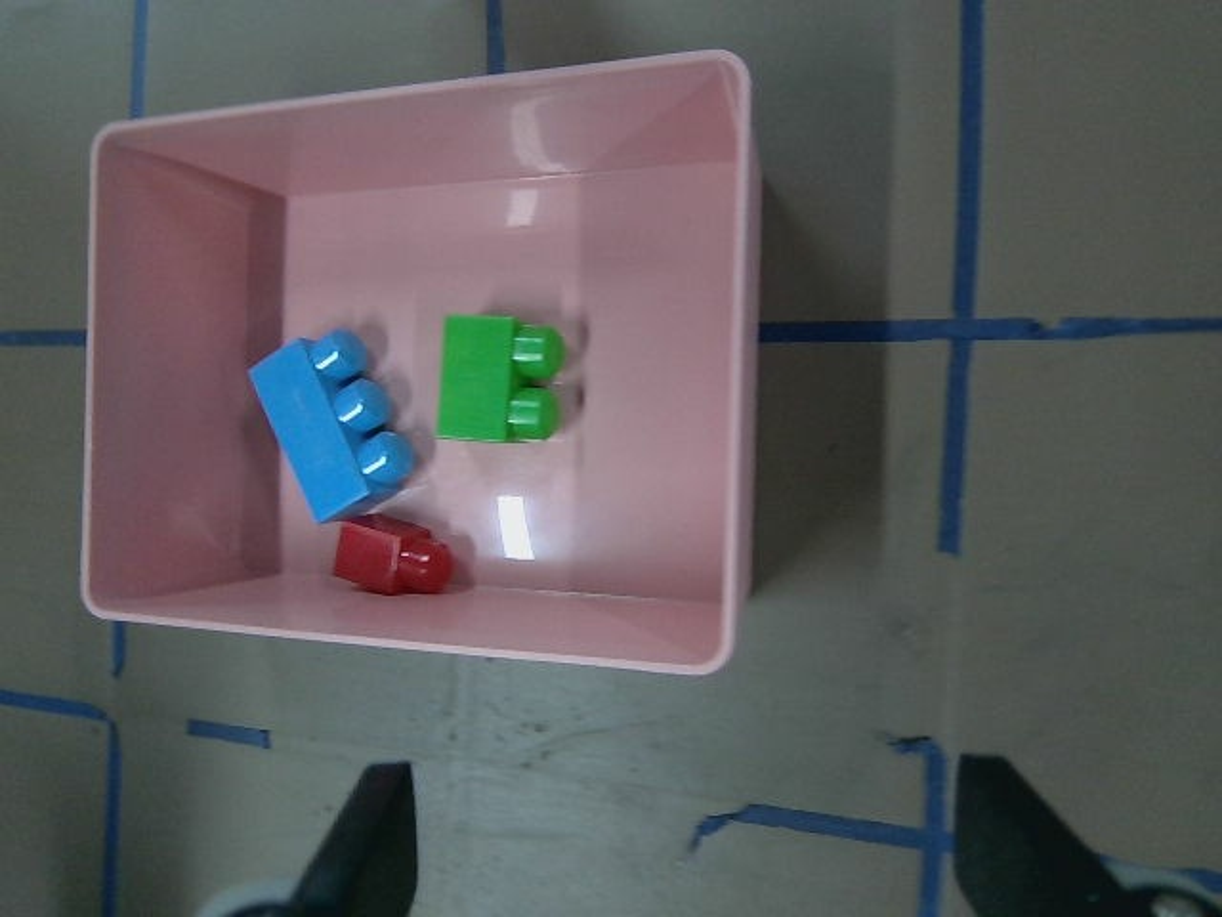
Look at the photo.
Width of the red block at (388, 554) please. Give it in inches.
1.5 inches

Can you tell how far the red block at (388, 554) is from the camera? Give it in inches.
18.3 inches

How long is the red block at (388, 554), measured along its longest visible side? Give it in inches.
2.4 inches

